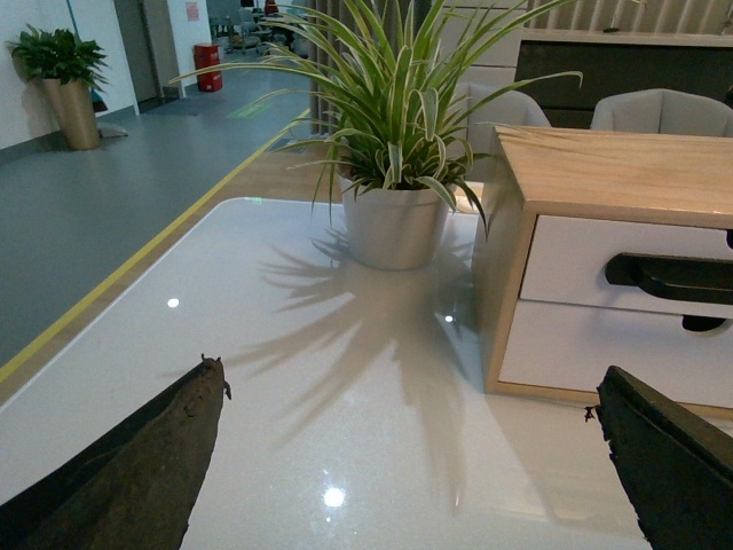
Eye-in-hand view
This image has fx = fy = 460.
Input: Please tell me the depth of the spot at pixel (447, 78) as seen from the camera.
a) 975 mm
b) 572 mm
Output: b
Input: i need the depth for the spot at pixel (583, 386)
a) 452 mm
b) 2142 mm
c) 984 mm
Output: a
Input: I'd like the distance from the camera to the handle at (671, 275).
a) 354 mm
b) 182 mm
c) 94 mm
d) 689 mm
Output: a
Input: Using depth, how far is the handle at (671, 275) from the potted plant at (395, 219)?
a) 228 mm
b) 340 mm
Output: b
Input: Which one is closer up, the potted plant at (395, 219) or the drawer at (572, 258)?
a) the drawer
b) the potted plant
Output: a
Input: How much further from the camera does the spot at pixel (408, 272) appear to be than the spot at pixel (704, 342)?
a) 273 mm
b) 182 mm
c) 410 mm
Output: a
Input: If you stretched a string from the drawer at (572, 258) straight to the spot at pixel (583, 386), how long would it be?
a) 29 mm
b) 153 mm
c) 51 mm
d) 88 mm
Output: b
